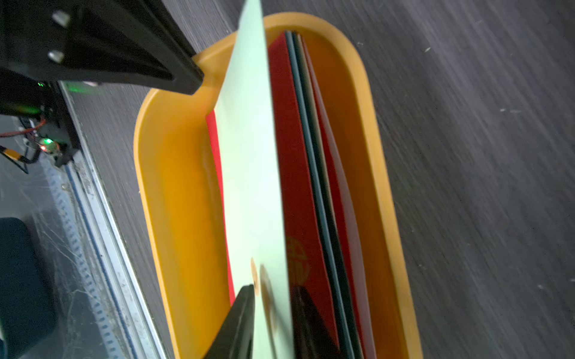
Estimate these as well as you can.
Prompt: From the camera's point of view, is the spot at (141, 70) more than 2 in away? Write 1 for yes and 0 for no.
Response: 1

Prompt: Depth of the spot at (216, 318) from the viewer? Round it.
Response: That's 7 in.

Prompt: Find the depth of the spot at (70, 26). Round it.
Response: Estimated at 3 in.

